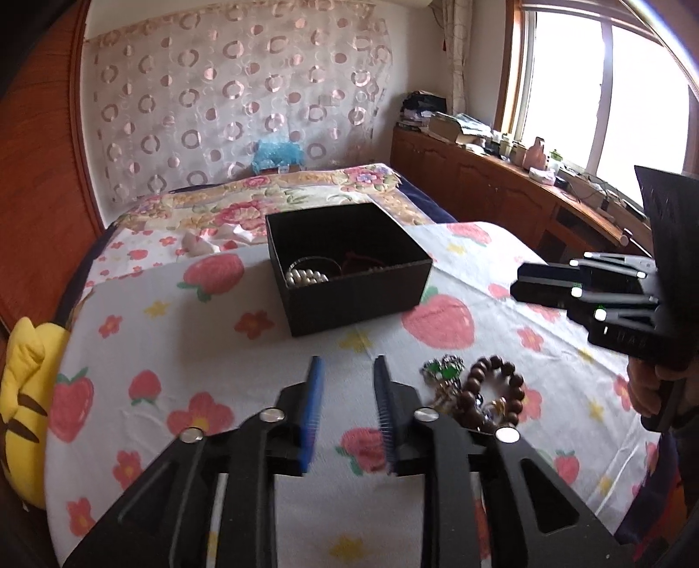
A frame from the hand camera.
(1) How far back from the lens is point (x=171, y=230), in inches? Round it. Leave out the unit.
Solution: 34
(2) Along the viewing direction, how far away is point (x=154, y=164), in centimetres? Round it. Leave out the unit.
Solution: 140
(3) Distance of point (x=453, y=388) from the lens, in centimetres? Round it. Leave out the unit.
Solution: 18
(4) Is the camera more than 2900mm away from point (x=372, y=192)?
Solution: no
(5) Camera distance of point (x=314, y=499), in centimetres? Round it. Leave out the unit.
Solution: 13
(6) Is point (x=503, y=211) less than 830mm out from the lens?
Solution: no
